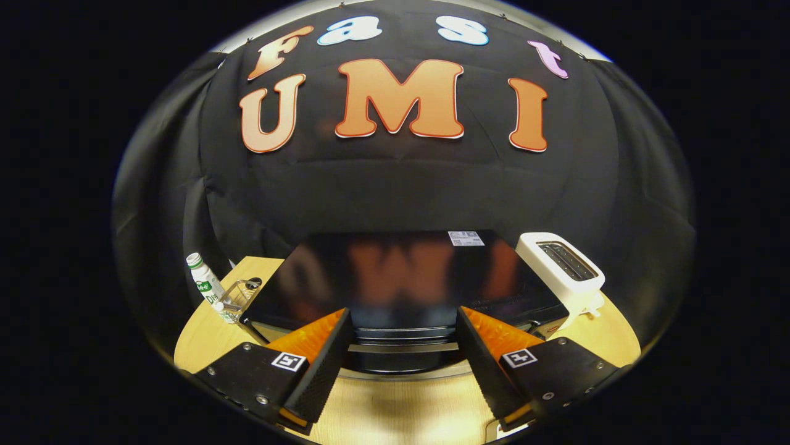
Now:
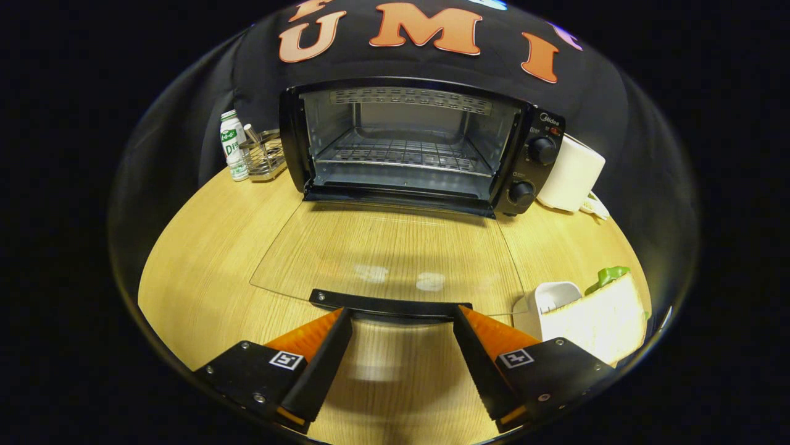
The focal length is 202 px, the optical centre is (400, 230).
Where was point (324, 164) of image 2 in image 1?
hidden
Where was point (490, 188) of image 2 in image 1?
hidden
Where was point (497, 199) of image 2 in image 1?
hidden
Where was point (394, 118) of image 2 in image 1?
hidden
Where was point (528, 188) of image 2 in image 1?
hidden
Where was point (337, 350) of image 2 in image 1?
on the gripper
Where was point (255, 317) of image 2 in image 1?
out of view
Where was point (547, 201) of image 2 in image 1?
hidden
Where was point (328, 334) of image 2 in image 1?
on the gripper
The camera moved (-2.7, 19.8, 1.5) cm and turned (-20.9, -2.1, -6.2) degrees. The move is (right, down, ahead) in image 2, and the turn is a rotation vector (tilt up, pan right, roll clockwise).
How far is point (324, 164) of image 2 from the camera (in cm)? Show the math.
Same point in image 1: hidden, so can't triangulate
Depth ≈ 24.8 cm
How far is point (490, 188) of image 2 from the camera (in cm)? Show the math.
Same point in image 1: hidden, so can't triangulate
Depth ≈ 24.2 cm
